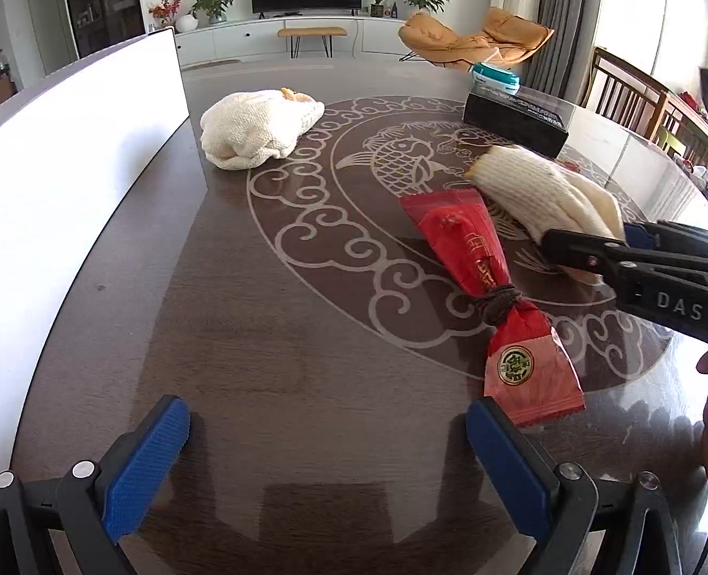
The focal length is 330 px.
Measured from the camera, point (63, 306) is 13 centimetres away.
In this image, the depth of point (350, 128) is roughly 25 centimetres.
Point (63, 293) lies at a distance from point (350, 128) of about 24 centimetres.
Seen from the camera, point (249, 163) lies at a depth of 19 centimetres.
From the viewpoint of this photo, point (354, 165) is 21 centimetres away.
